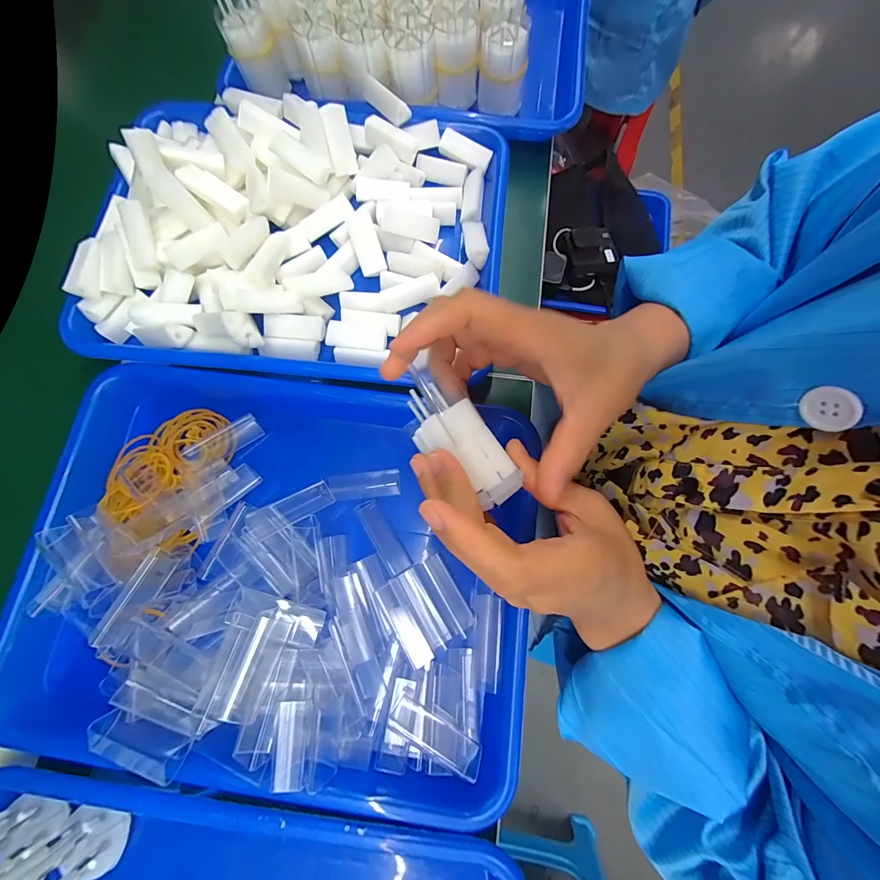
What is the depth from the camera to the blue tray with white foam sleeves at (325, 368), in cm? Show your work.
Edges: (93, 228), (501, 261)
Actual size parallel to the image plane ≈ 32.3 cm
Size in pixels = sqrt((501 - 93)^2 + (261 - 228)^2) = 409 px
Focal length ≈ 370 px
Depth = focal length * actual size / size in pixels = 370 * 32.3 / 409 = 29.2 cm
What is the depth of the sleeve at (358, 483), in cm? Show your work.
Edges: (329, 490), (399, 481)
Actual size parallel to the image plane ≈ 5.2 cm
Size in pixels = sqrt((399 - 329)^2 + (490 - 481)^2) = 71 px
Depth = focal length * actual size / size in pixels = 370 * 5.2 / 71 = 27.1 cm
